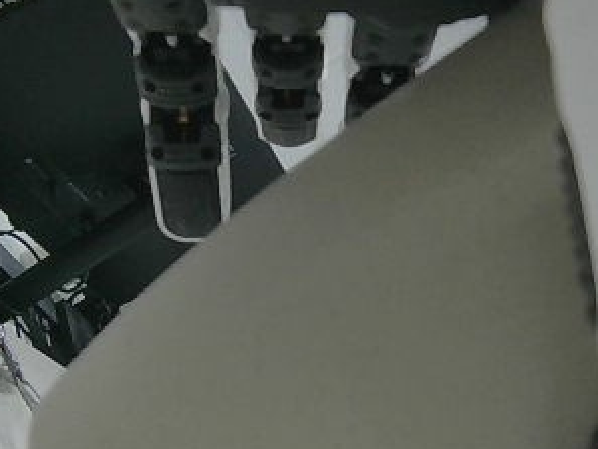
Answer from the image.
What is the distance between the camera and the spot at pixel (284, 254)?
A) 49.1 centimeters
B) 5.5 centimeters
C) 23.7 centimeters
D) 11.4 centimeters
D
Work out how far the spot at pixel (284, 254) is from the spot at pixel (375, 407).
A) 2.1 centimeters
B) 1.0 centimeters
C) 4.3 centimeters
A
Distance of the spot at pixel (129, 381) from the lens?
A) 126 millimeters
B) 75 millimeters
A
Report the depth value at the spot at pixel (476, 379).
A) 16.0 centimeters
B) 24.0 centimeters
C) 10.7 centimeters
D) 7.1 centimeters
C
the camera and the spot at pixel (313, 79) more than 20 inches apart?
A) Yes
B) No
B
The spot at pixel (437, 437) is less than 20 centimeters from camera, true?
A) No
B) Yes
B
